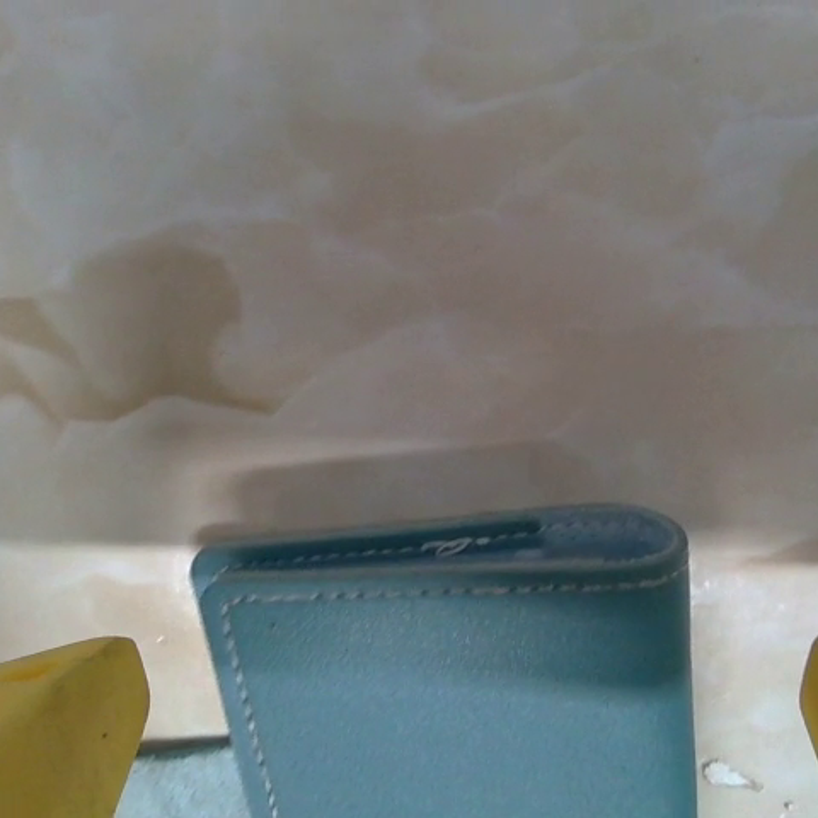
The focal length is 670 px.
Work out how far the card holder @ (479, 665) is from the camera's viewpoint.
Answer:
The estimated depth of the card holder from the camera is 0.097 m.
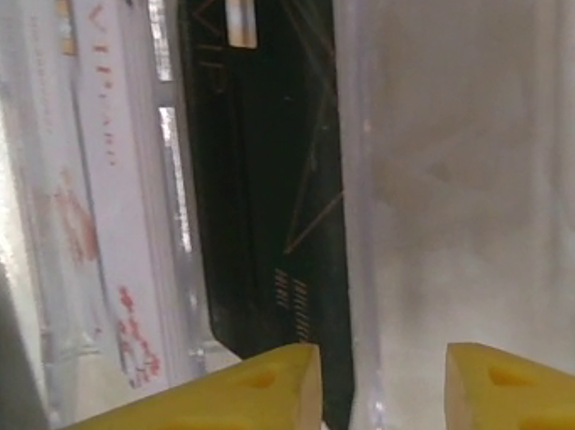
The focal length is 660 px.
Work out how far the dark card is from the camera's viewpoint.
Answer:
The estimated depth of the dark card from the camera is 0.115 m.
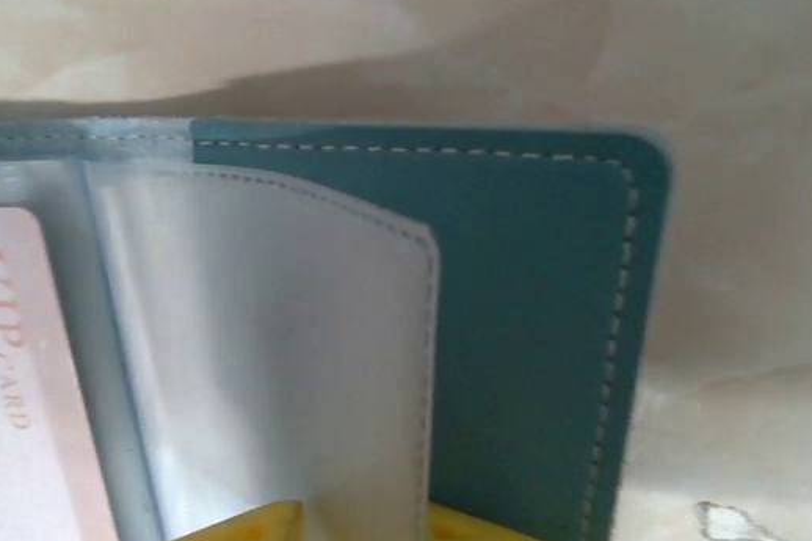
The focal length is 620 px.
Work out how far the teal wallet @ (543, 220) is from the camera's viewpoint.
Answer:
The estimated depth of the teal wallet @ (543, 220) from the camera is 0.075 m.
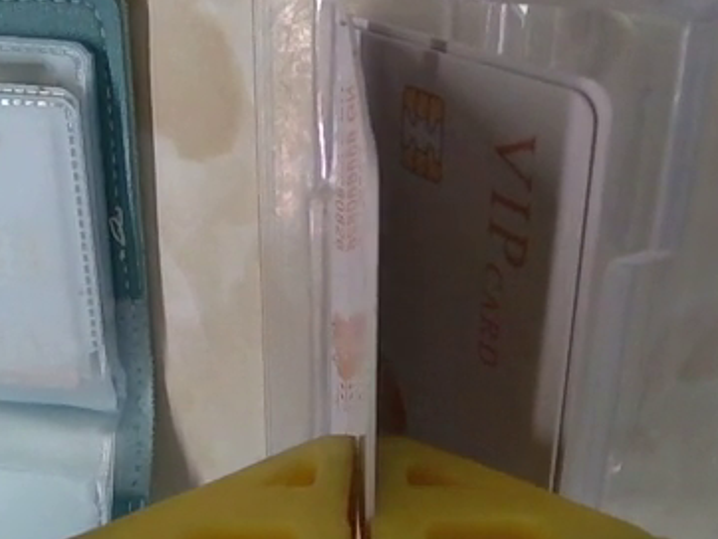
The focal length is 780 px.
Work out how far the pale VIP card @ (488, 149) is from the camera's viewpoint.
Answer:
The estimated depth of the pale VIP card @ (488, 149) from the camera is 0.086 m.
